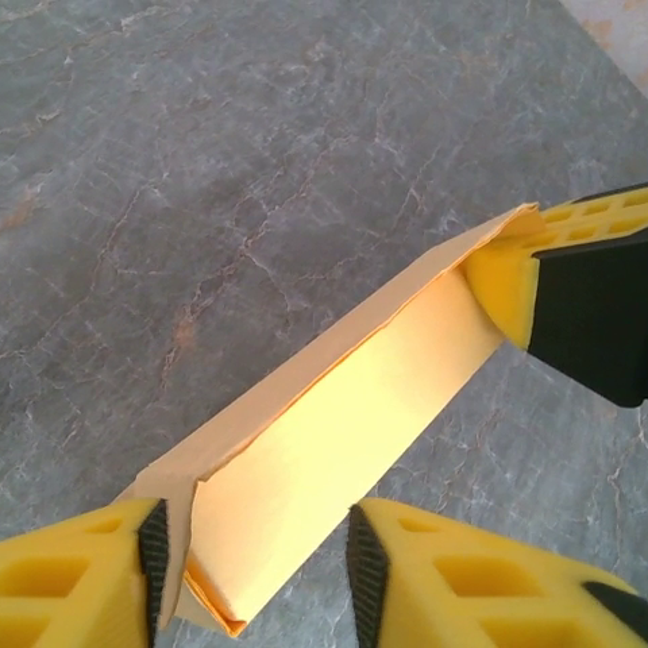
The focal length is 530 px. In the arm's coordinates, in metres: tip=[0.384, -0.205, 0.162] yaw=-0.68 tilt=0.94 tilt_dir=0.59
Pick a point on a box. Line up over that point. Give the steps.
Box: pixel (366, 407)
Where the gripper would land: (197, 535)
Offset right in the image ≈ 0.052 m
Offset up in the image ≈ 0.037 m
Image right, in the arm's axes = (cos(yaw), sin(yaw)) = (cos(-0.68), sin(-0.68)) = (0.778, -0.629)
Image up, in the arm's axes = (-sin(yaw), cos(yaw)) = (0.629, 0.778)
Move = offset right × image right + offset up × image up = 0.052 × (0.778, -0.629) + 0.037 × (0.629, 0.778) = (0.064, -0.004) m
Goal = tip + move = (0.384, -0.205) + (0.064, -0.004) = (0.448, -0.209) m
Length of the move = √(0.064² + (-0.004)²) = 0.064 m
Lined up before the move (within 0.02 m)? 0.064 ≥ 0.02, so no
